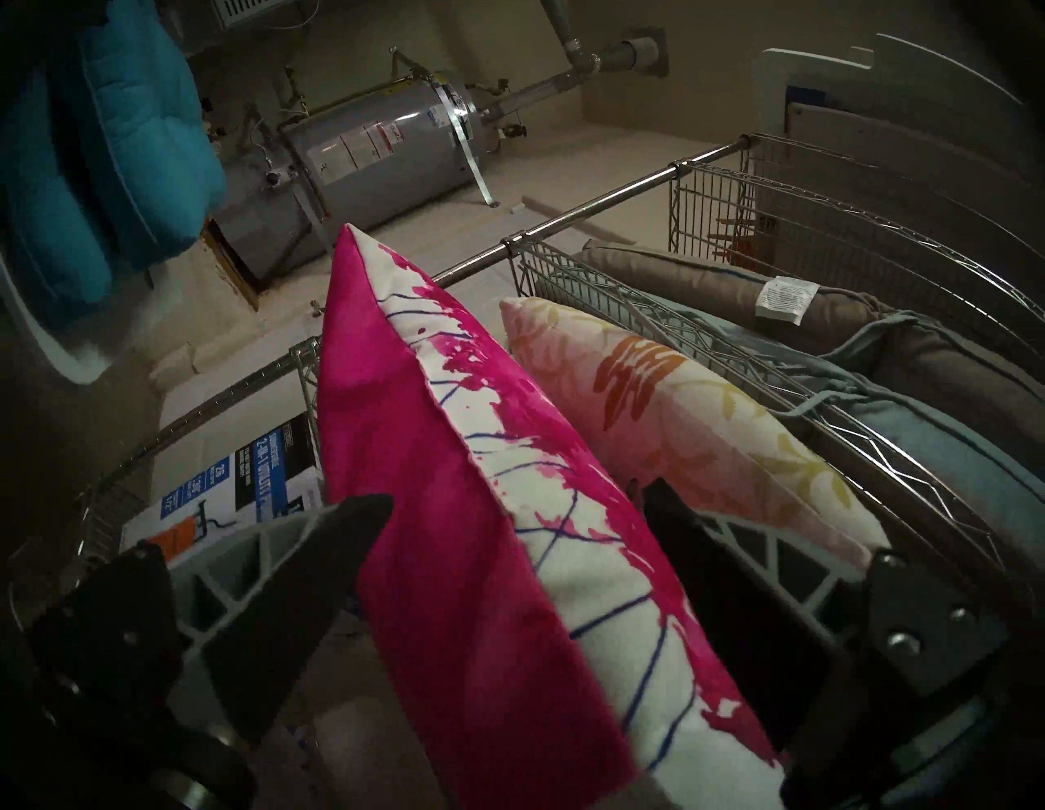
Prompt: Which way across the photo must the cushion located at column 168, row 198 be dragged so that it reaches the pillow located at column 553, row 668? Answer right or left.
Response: right

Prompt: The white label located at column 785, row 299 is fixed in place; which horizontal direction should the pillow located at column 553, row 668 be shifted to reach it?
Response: right

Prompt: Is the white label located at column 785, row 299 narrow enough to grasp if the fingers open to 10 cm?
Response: yes

